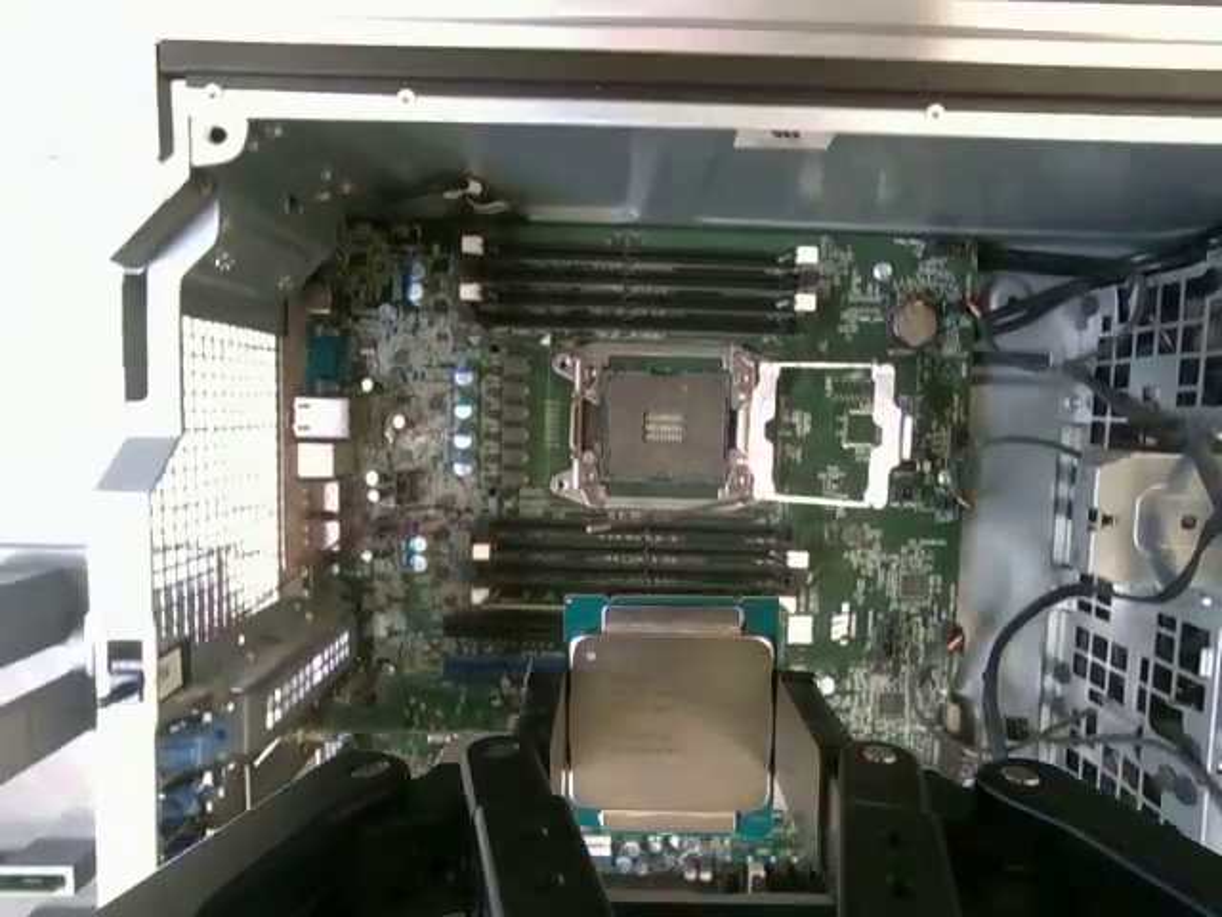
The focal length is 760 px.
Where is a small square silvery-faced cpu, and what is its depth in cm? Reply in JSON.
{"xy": [673, 719], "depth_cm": 15.9}
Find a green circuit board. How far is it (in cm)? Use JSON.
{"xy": [860, 554], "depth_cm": 36.1}
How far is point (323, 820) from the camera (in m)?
0.091
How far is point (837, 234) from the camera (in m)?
0.347
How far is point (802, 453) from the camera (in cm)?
35.6
